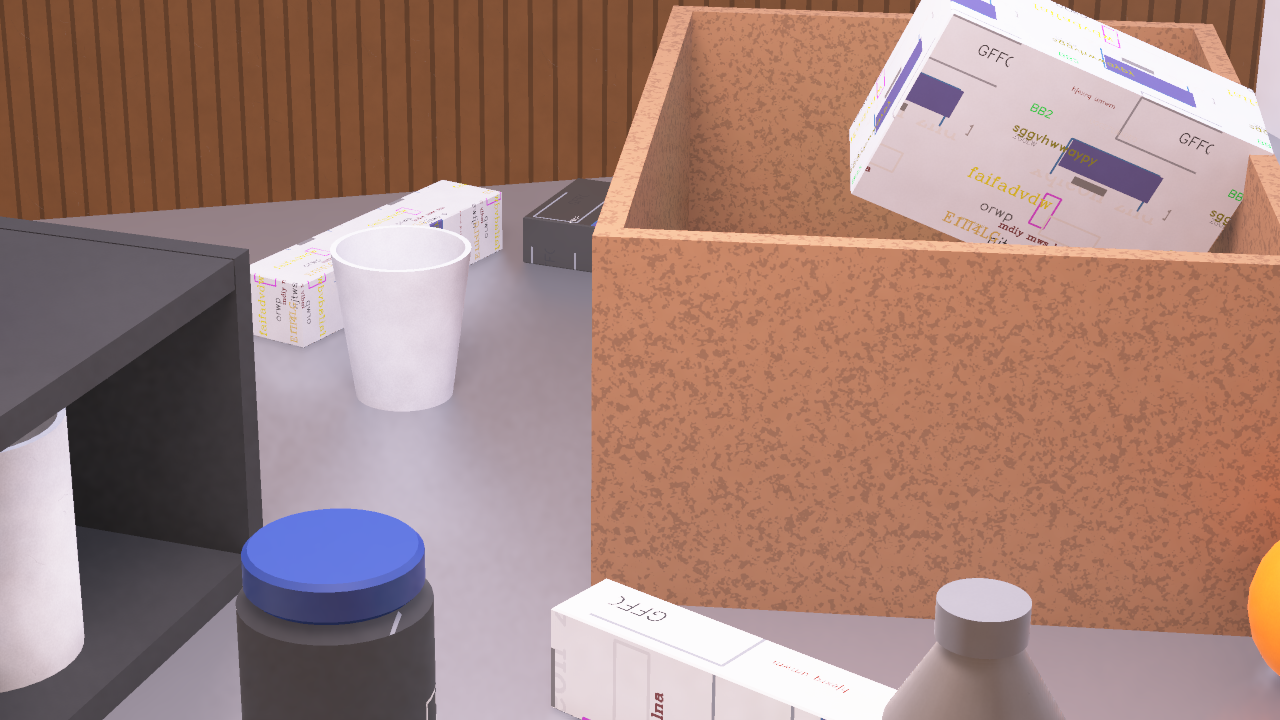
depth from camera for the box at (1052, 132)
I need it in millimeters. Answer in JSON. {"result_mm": 1144}
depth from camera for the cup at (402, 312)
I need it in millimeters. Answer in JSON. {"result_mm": 1256}
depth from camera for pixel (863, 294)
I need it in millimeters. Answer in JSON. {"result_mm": 1026}
